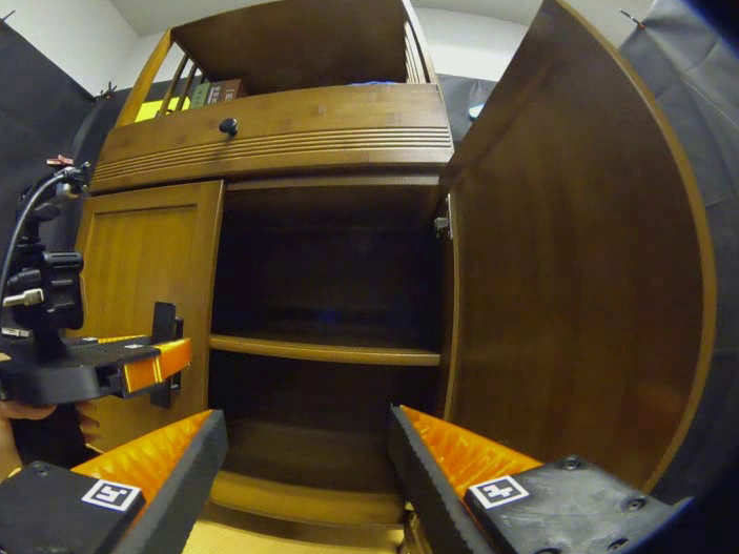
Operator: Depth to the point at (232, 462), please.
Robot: Approx. 52.3 centimeters
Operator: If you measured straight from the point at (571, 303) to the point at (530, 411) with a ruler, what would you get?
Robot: Approx. 7.6 centimeters
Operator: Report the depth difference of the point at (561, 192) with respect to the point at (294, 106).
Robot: Approx. -23.9 centimeters
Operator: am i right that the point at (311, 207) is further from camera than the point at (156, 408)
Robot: Yes
